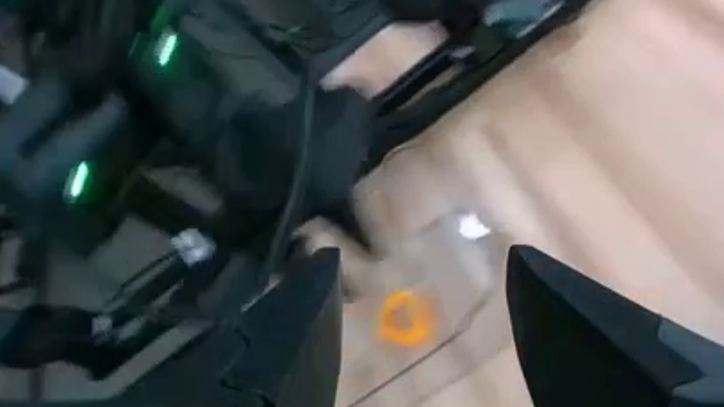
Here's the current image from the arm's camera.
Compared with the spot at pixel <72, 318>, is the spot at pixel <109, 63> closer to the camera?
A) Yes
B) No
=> A
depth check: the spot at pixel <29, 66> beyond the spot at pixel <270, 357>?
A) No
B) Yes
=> B
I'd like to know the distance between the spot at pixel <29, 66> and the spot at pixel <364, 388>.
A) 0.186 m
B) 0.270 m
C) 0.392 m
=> C
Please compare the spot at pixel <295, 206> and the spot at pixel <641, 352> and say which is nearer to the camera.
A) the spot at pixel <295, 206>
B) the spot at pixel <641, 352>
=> B
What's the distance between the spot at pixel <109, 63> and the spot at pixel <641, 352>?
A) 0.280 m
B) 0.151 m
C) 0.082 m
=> A
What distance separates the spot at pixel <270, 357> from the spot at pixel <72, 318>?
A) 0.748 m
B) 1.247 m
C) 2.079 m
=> A
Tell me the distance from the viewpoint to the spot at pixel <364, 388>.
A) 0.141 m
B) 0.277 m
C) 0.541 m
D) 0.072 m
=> C
